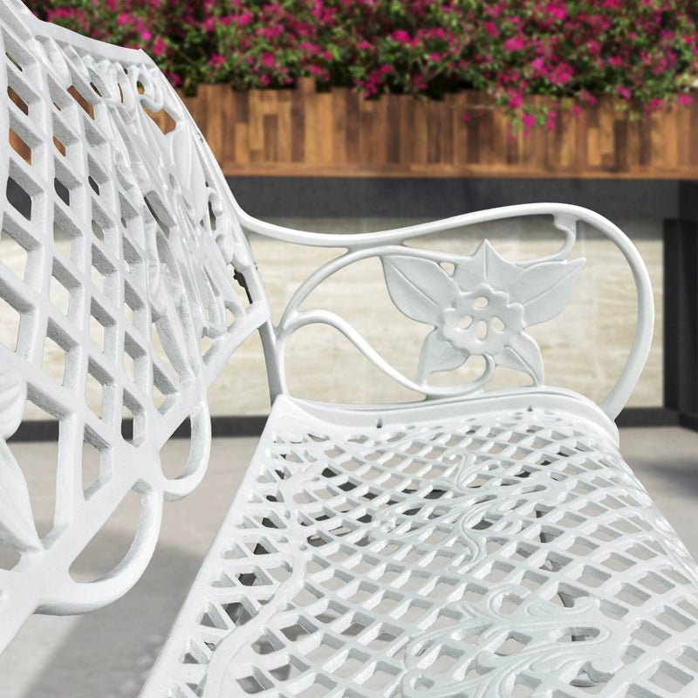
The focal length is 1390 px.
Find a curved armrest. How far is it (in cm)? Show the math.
Location: (413, 231)
Endpoints: (242, 224), (650, 290)
Size in pixels = sqrt((650 - 242)^2 + (290 - 224)^2) = 413 px
Actual size: about 45.0 cm
Distance = focal length * actual size / size in pixels = 1390 * 45.0 / 413 = 151.5 cm
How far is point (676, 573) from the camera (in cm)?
109.9
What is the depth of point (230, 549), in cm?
112.0
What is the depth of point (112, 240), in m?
1.117
